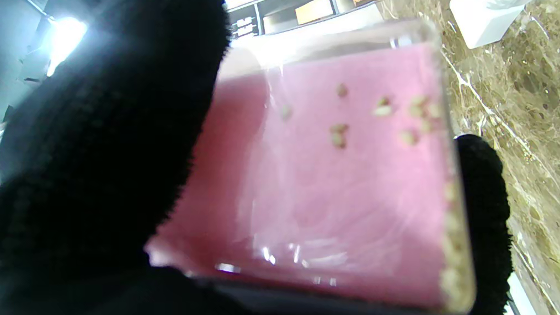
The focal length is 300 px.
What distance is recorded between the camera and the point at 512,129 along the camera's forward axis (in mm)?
313

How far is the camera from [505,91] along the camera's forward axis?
302 millimetres

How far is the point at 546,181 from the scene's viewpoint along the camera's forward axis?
286 mm

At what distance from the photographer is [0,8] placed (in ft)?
5.734

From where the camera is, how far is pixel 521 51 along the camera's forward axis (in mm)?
258

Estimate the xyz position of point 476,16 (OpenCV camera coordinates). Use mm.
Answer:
(178, -128, 267)

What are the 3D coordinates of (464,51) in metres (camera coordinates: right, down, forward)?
(0.220, -0.126, 0.352)

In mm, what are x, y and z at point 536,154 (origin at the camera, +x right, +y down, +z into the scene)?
(249, -3, 287)

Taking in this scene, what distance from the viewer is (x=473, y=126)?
0.401 metres

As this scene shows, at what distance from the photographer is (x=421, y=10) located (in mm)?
437

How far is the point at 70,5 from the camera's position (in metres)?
2.060

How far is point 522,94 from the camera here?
276 millimetres
